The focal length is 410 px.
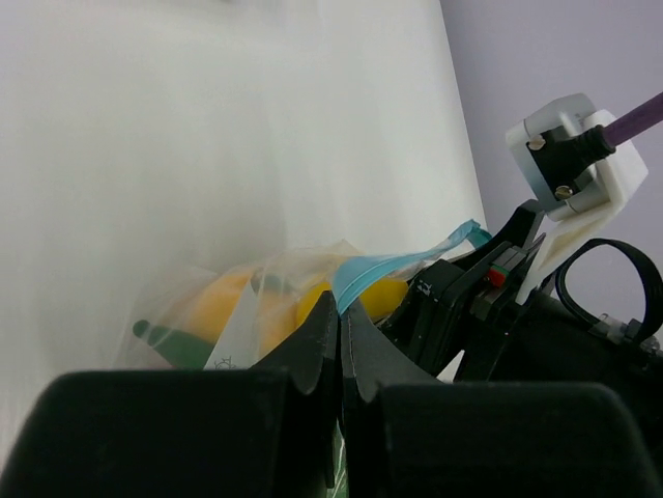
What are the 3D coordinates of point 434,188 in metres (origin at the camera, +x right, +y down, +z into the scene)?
(0.131, -0.082, 0.543)

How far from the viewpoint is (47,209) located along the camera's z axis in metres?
0.245

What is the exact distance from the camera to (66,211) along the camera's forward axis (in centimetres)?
25.2

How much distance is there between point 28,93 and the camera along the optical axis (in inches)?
9.82

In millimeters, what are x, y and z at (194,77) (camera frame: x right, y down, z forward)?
(-117, -141, 329)

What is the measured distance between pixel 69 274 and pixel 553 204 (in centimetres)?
26.6

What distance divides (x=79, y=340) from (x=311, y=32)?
0.370 metres

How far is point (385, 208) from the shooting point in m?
0.466

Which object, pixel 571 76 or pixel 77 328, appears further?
pixel 571 76

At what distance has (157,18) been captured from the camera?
0.317 meters

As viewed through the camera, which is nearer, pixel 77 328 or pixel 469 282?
pixel 469 282

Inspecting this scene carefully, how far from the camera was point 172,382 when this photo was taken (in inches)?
1.34

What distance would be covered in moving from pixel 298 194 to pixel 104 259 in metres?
0.177

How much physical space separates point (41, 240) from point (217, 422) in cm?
26.8

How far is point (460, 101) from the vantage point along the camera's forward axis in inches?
25.43

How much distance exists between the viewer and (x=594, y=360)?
16.3 cm

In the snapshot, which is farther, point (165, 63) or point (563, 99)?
point (165, 63)
